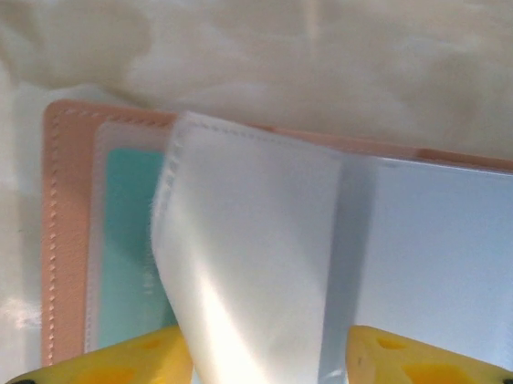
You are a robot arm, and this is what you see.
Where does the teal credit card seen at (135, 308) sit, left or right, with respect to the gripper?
left
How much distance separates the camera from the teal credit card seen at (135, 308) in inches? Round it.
4
